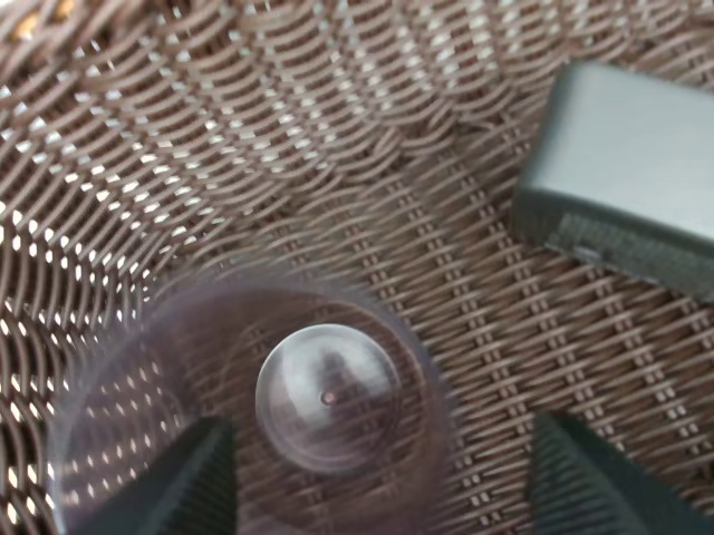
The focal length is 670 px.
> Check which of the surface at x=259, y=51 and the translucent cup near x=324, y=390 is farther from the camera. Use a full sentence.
As for the surface at x=259, y=51 and the translucent cup near x=324, y=390, the farther away is the translucent cup near x=324, y=390.
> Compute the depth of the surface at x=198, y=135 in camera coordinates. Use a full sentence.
In this image, the depth of the surface at x=198, y=135 is roughly 194 millimeters.
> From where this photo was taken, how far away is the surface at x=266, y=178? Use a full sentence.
The z-distance from the camera to the surface at x=266, y=178 is 217 millimeters.
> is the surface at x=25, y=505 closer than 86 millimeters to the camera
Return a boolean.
false
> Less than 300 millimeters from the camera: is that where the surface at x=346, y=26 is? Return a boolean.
true
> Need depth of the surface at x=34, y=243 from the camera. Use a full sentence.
From the lens, the surface at x=34, y=243 is about 198 millimeters away.
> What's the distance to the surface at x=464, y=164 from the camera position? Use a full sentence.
Seen from the camera, the surface at x=464, y=164 lies at a depth of 216 millimeters.
